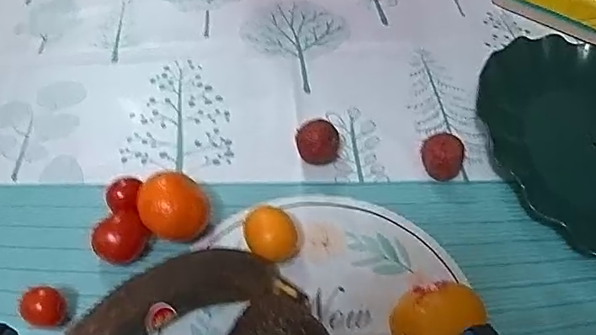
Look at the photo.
Question: Is the orange at (172, 203) too broad to fit between fingers with a 0.8 inches opening? Write 1 for yes and 0 for no.
Answer: 1

Question: Tell me which way the red tomato at (119, 237) should move sideways to be centred in the frame.
Answer: right

Question: From the orange at (172, 203) to the red tomato at (119, 237): what is the 3D move in camera-relative left/right, up/down and forward/back? (Unit: inches) Positive means right and up and forward.
Answer: -1.3, -0.8, 0.1

